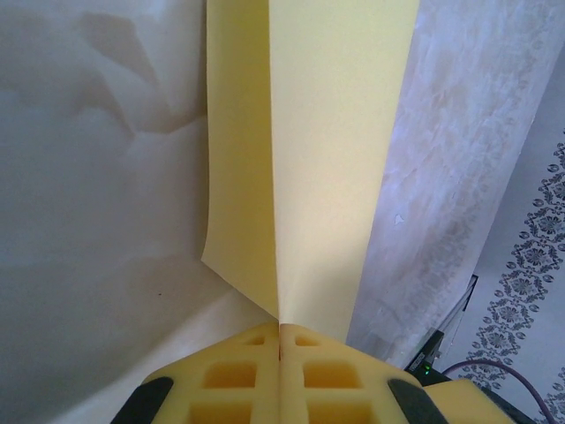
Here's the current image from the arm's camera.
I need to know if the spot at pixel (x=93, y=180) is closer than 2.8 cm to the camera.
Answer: no
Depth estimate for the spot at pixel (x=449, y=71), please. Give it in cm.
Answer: 18.4
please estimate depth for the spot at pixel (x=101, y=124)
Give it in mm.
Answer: 63
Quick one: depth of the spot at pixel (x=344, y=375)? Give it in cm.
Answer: 7.2
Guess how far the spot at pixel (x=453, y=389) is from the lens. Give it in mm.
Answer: 145
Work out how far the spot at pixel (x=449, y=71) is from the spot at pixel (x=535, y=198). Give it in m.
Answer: 0.517
